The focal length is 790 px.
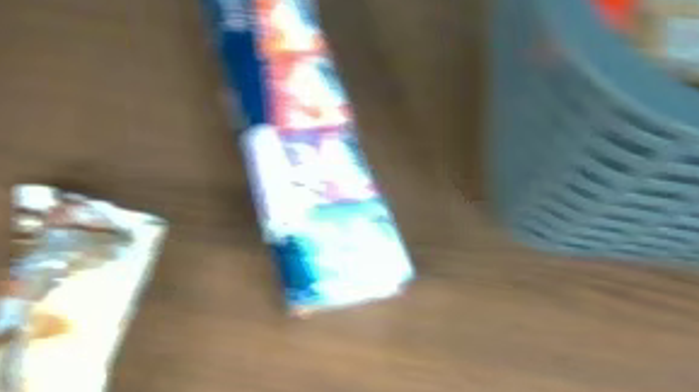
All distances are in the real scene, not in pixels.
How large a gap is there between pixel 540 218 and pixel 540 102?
4.54 inches

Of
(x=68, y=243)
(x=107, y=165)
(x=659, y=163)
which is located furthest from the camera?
(x=107, y=165)

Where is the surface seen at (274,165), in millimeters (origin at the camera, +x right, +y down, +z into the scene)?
(-47, -19, 485)

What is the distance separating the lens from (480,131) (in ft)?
1.874

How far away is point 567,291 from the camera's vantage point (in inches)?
21.00

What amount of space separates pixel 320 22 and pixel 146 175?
0.578 ft

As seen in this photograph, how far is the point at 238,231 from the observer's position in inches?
20.86

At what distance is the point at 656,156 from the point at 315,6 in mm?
337

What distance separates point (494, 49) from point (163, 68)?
0.779ft

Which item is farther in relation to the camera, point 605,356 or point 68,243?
point 605,356

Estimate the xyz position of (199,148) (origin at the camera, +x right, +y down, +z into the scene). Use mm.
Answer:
(-107, -33, 549)

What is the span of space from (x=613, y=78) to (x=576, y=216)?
0.180m

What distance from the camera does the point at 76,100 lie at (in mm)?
556

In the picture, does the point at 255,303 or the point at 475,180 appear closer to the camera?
the point at 255,303

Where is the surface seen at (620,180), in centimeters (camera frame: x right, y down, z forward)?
(12.1, -0.7, 36.5)

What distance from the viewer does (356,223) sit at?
0.478 meters

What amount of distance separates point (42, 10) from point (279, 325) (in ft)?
0.994

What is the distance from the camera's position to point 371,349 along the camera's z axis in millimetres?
509

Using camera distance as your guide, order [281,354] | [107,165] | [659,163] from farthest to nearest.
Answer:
[107,165] → [281,354] → [659,163]

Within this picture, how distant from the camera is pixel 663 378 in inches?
20.40

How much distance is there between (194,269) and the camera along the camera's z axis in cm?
51.7

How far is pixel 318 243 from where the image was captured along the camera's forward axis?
0.470m

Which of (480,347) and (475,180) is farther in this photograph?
(475,180)
